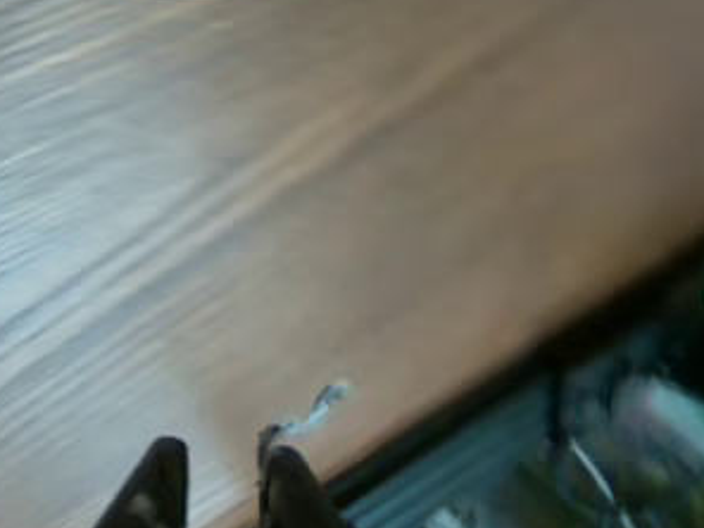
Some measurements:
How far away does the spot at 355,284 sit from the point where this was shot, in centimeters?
32.7 centimeters from the camera.

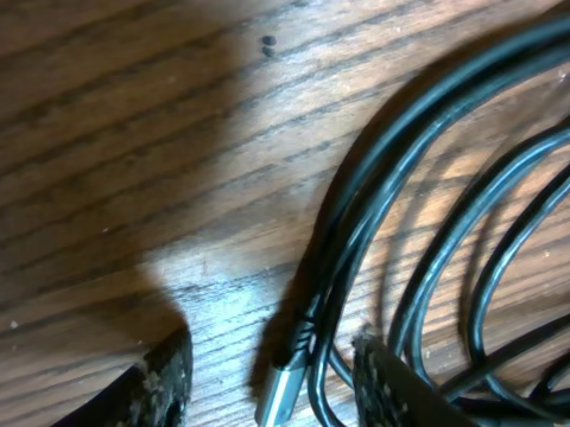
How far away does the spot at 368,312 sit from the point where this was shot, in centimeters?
10.9 centimeters from the camera.

